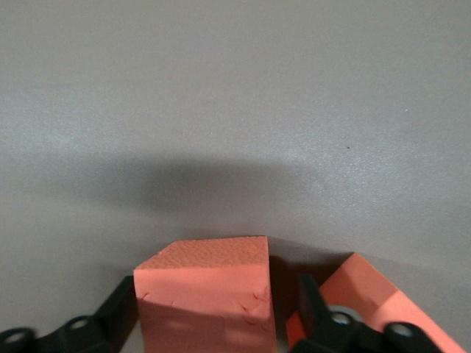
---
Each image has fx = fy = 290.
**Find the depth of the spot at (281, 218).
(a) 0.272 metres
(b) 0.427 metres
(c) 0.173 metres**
(c) 0.173 metres

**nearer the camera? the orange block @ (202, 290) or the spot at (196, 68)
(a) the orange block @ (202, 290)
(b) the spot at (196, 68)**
(a) the orange block @ (202, 290)

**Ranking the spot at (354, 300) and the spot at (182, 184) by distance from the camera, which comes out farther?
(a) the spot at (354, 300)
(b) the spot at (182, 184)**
(b) the spot at (182, 184)

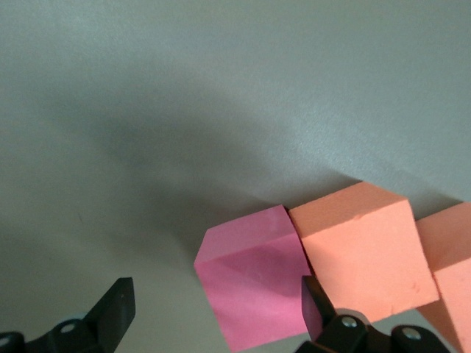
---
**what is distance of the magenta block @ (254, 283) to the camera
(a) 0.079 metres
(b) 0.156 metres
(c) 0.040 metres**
(b) 0.156 metres

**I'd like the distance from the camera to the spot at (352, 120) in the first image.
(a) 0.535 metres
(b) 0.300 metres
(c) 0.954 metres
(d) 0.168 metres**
(d) 0.168 metres

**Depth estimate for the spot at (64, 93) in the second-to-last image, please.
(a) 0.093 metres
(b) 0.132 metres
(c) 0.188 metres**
(c) 0.188 metres

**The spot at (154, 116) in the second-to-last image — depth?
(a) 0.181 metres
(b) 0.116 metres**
(a) 0.181 metres

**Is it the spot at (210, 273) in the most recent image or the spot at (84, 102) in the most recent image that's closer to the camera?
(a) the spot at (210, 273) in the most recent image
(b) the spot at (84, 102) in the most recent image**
(a) the spot at (210, 273) in the most recent image

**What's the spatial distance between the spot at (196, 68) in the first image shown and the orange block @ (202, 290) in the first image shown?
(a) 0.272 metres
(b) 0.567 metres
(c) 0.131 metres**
(c) 0.131 metres

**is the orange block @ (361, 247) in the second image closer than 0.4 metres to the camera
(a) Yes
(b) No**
(a) Yes

